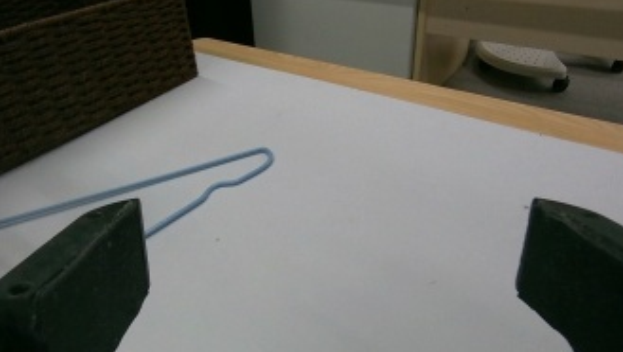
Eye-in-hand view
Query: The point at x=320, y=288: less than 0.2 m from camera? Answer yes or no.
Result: No.
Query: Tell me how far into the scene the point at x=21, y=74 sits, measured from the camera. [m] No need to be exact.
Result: 0.39
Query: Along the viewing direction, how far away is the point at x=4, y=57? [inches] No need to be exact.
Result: 15
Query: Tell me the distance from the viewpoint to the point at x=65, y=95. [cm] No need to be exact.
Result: 43
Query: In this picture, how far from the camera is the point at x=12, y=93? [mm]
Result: 386
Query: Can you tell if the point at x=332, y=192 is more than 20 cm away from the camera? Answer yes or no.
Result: Yes.
